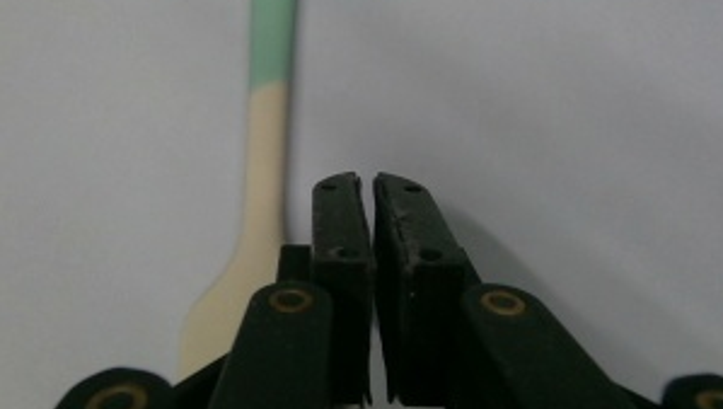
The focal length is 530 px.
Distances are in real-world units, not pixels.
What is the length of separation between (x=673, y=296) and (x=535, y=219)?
0.107ft

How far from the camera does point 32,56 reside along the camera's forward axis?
0.141 metres

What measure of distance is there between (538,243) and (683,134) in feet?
0.146

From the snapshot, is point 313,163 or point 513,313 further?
point 313,163

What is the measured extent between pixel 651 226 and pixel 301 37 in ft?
0.320

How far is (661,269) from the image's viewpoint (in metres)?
0.124

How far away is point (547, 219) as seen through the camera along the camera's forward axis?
5.01 inches

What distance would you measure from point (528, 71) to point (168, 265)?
103 millimetres

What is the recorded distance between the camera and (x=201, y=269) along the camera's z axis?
0.413 feet

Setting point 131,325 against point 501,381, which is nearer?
point 501,381

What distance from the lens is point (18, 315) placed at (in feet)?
0.407

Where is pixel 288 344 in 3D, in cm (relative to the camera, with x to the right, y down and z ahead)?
(-0.9, 1.6, 6.2)

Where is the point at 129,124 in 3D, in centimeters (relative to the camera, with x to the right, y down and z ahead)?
(-6.2, -2.1, 13.5)

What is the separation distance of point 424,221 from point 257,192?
59 mm

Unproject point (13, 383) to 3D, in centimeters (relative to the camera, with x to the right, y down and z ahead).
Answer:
(-8.4, 4.3, 12.1)

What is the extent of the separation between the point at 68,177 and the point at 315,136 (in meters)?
0.066

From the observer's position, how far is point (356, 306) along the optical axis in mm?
75

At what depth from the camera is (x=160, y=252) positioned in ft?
0.417

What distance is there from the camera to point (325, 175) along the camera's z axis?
130mm

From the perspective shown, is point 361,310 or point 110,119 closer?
point 361,310

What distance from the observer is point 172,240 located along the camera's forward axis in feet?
0.419
